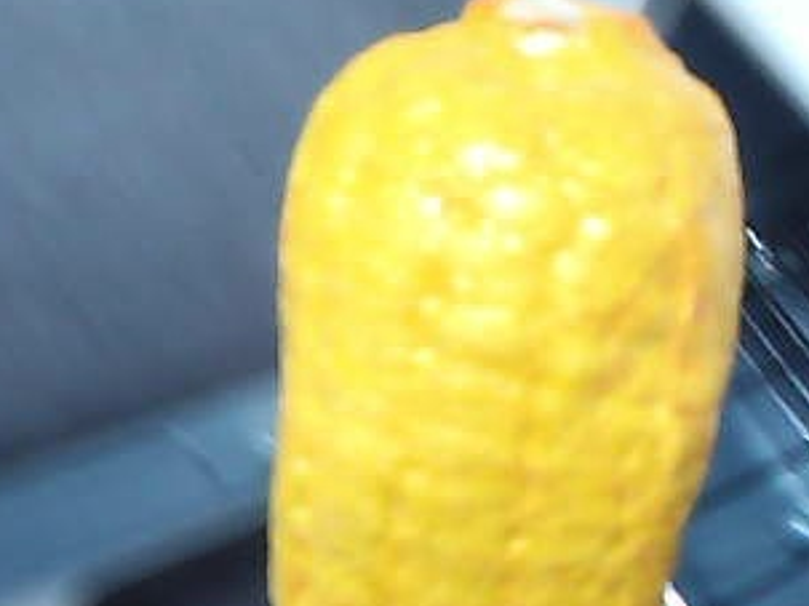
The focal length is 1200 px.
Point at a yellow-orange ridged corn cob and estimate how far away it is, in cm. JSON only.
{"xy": [495, 495], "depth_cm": 8.5}
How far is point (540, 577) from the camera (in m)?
0.089
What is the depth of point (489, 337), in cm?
8.1
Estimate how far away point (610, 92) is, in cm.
8.4
